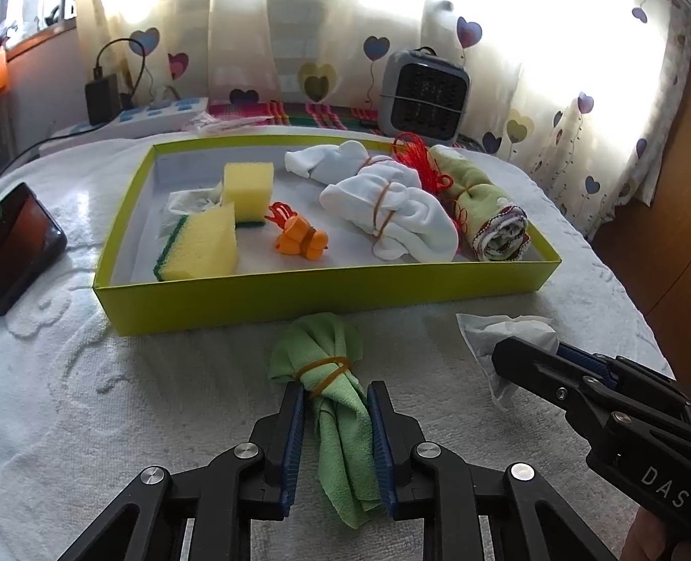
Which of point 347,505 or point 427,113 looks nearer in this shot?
point 347,505

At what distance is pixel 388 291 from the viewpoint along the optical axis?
151 millimetres

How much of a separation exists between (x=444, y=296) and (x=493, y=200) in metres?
0.08

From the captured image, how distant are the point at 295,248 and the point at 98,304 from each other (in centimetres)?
11.6

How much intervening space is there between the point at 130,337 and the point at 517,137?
72.7 centimetres

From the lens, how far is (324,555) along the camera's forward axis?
0.264ft

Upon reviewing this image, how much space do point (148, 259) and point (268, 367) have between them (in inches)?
3.81

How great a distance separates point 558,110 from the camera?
0.49 meters

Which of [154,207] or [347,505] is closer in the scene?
[347,505]

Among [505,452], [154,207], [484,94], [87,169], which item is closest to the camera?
[505,452]

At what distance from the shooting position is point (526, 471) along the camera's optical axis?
2.35 inches

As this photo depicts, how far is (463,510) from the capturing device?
5.0 cm

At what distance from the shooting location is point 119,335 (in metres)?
0.12

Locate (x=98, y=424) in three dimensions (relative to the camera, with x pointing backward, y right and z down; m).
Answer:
(-0.092, -0.107, 0.059)

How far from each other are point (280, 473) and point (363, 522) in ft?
0.17

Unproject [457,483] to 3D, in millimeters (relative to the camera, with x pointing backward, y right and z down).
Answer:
(-60, 28, 48)

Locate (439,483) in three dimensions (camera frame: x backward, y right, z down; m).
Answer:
(-0.060, 0.023, 0.048)

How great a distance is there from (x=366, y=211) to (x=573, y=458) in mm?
192

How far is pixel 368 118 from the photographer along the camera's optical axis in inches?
17.76

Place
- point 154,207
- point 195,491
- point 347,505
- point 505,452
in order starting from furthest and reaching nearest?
point 154,207 → point 505,452 → point 347,505 → point 195,491

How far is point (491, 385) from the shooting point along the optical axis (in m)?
0.13

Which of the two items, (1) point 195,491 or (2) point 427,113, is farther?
(2) point 427,113

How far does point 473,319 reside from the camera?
0.463 ft
